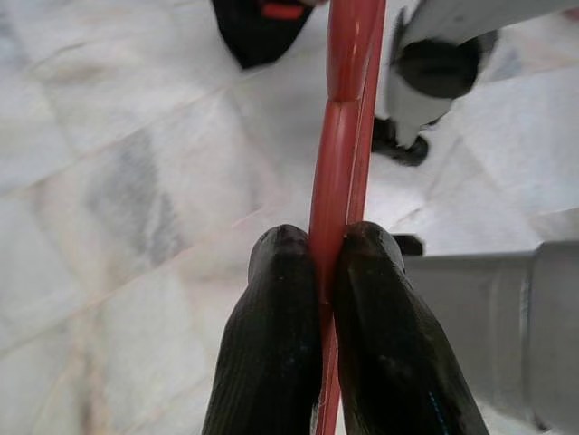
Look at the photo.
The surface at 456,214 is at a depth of 75 centimetres.
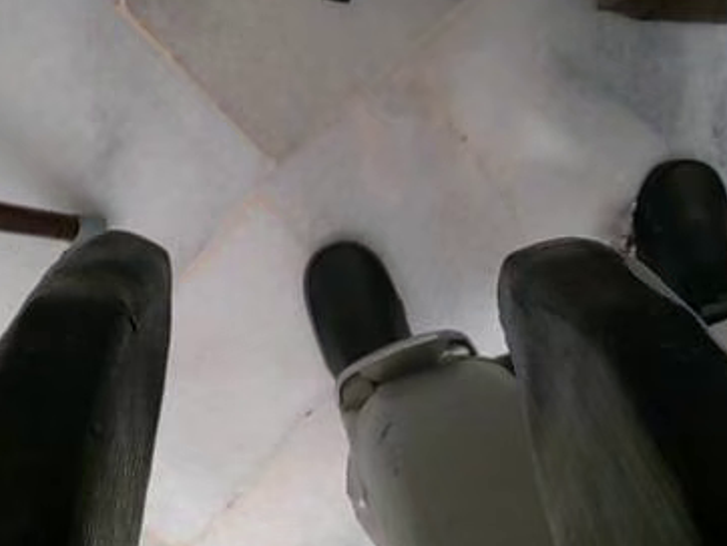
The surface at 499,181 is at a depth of 67 centimetres.
